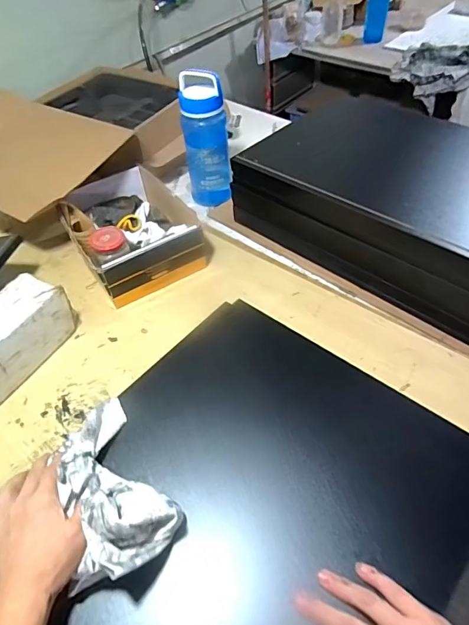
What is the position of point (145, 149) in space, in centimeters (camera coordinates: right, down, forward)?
(-22.1, -40.2, 106.8)

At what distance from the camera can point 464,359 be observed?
2.306ft

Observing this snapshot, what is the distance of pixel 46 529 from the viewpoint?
0.391m

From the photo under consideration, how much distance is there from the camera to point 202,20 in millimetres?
1600

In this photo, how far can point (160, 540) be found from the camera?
41.0cm

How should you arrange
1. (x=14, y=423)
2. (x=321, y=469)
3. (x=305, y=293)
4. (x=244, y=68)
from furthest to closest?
(x=244, y=68) → (x=305, y=293) → (x=14, y=423) → (x=321, y=469)

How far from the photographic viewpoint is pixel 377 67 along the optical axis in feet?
5.431

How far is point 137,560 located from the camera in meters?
0.381

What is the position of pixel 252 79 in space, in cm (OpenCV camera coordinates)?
(8.2, -106.4, 197.5)

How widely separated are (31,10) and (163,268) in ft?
3.105

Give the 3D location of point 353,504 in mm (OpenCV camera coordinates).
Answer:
(146, 235, 529)

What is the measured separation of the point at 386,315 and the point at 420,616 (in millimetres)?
517

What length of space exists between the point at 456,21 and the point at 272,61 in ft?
2.722

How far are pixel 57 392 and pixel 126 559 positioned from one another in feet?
1.320

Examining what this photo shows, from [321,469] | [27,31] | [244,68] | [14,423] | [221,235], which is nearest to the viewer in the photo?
[321,469]

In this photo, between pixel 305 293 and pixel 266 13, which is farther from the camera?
pixel 266 13

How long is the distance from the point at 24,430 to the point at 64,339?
0.568 feet

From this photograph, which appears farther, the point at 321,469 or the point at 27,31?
the point at 27,31

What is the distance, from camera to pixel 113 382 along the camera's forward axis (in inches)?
28.85

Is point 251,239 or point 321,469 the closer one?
point 321,469

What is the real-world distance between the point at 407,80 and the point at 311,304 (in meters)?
1.207

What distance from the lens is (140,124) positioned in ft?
3.388

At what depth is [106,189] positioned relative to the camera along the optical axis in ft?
3.226
